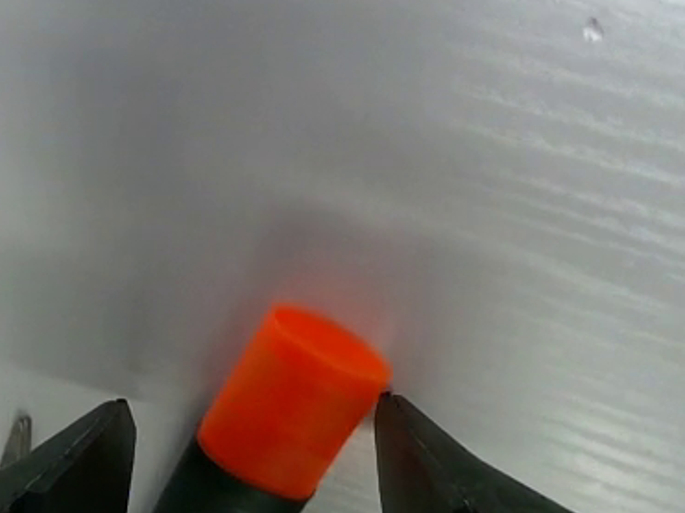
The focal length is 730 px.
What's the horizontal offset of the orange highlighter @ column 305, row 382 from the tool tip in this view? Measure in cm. 1.0 to the right
